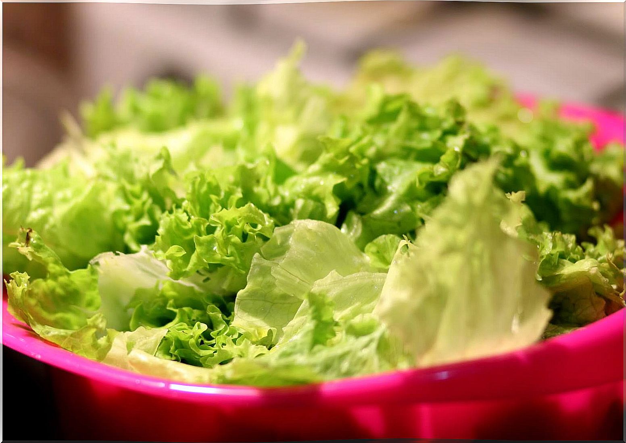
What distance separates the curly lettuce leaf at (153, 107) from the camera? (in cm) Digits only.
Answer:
52.7
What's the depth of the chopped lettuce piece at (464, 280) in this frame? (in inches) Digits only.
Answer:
10.2
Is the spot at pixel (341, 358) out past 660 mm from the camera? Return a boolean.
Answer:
False
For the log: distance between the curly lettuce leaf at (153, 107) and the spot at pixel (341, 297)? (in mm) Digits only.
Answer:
269
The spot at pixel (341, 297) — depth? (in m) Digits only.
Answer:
0.302
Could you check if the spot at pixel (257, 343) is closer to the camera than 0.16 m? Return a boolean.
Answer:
False
